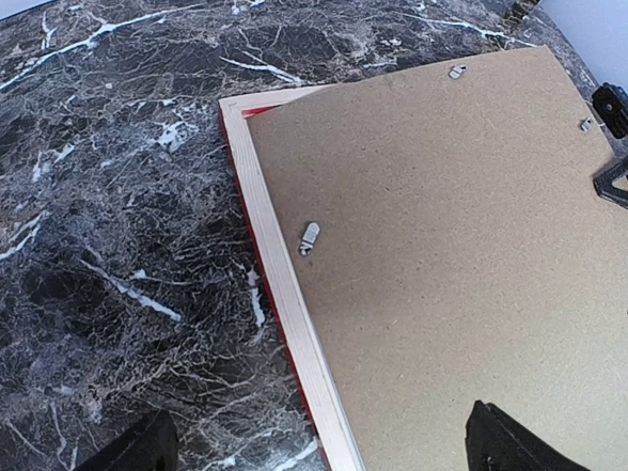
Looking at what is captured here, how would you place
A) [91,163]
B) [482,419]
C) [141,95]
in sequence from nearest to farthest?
[482,419]
[91,163]
[141,95]

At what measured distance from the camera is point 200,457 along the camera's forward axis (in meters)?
0.201

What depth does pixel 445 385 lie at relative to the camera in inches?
8.60

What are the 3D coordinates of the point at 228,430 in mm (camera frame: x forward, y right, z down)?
(212, -56, 127)

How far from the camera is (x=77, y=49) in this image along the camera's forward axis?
0.897ft

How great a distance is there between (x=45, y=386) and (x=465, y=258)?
0.997 feet

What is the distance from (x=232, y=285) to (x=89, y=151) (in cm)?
15.9

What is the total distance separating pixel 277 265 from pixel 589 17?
790 mm

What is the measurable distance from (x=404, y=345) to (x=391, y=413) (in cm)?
4.7

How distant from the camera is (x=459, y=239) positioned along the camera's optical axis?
0.788 feet

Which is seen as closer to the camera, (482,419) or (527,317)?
(482,419)

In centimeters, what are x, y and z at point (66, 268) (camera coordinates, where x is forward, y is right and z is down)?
(21.8, -17.5, 2.3)

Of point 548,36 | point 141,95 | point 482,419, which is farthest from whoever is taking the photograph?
point 548,36

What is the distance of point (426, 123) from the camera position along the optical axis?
0.264m

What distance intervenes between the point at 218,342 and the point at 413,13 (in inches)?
17.03

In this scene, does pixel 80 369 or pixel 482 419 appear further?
pixel 80 369

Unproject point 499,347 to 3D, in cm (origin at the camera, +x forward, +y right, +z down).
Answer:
(22.0, 12.6, 7.6)

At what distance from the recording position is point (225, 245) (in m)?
0.252

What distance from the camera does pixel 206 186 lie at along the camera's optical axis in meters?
0.262

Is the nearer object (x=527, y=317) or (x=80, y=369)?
(x=80, y=369)

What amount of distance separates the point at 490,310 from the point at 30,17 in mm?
531

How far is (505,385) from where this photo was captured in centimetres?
21.4

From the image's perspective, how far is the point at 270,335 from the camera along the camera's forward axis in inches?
9.41
